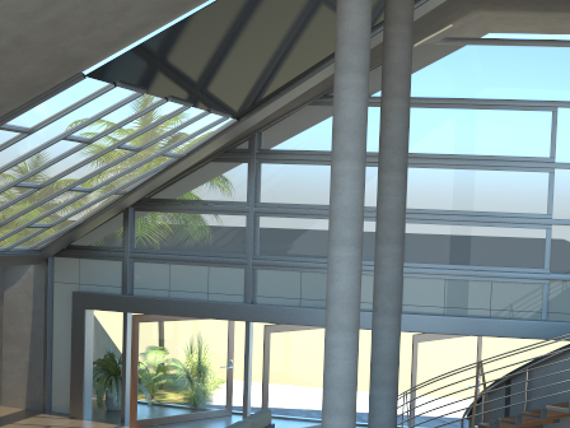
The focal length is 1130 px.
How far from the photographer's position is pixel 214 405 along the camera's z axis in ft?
68.7

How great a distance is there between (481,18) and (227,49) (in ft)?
19.3

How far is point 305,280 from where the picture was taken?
62.1 ft

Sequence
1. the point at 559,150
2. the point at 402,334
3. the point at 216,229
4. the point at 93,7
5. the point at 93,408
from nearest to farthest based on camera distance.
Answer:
1. the point at 93,7
2. the point at 559,150
3. the point at 216,229
4. the point at 93,408
5. the point at 402,334

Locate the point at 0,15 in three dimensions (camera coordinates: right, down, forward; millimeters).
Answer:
(-2551, -1773, 10764)

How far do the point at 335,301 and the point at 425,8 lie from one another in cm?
576

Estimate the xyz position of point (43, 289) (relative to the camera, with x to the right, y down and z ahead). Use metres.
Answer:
(-4.38, 1.41, 21.19)

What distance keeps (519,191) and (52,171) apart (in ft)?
23.5

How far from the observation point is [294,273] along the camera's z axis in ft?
62.3

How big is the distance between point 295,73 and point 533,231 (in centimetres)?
458

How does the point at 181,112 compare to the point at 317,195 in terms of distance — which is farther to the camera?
the point at 317,195

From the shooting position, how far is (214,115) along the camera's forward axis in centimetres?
1700

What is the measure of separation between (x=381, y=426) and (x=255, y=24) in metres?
5.24

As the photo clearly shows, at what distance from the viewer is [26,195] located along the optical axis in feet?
54.6

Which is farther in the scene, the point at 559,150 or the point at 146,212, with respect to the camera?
the point at 146,212

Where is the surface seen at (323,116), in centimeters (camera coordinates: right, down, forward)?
(65, -160, 1884)

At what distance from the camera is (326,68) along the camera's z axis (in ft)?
55.6

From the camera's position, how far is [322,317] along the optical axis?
60.7 ft

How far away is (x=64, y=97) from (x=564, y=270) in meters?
8.46

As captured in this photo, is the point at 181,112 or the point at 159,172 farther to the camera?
the point at 159,172

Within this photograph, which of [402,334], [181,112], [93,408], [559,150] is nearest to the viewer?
[181,112]

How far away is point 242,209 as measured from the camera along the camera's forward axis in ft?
63.3

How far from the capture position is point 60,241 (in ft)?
66.1
